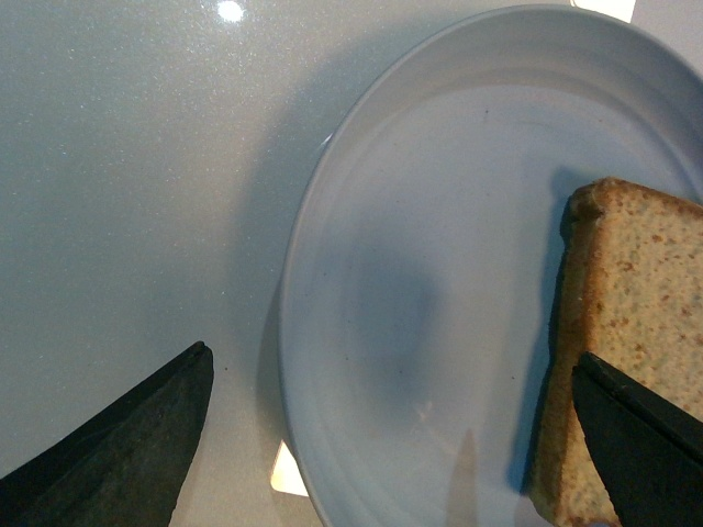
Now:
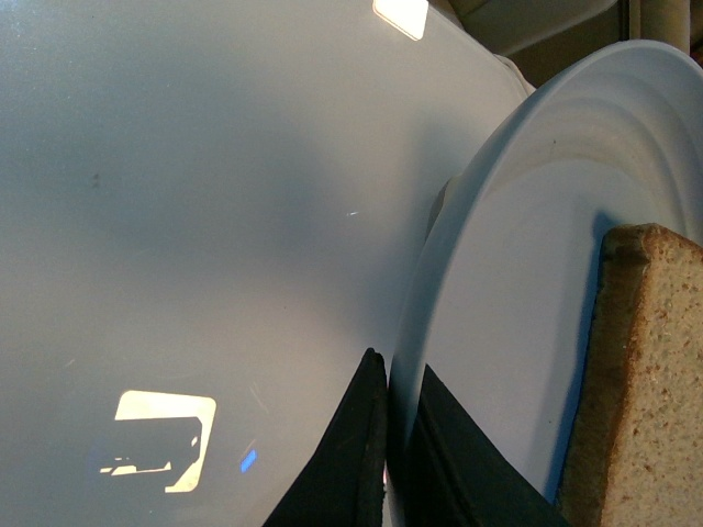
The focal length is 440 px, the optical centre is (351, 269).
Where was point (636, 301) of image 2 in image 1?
moved
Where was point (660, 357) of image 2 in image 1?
moved
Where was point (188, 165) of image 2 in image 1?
out of view
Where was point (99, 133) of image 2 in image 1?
out of view
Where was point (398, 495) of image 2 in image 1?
on the gripper
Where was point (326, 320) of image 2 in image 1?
out of view
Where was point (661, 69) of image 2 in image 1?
moved
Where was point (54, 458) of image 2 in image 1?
out of view
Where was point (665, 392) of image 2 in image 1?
moved
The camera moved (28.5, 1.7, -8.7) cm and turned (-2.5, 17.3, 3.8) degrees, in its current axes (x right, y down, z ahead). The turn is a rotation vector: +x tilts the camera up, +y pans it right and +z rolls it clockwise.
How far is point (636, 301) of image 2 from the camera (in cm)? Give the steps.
Same point in image 1: it moved, so can't triangulate
Depth ≈ 14.3 cm
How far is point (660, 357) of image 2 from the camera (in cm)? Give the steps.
Same point in image 1: it moved, so can't triangulate
Depth ≈ 14.3 cm
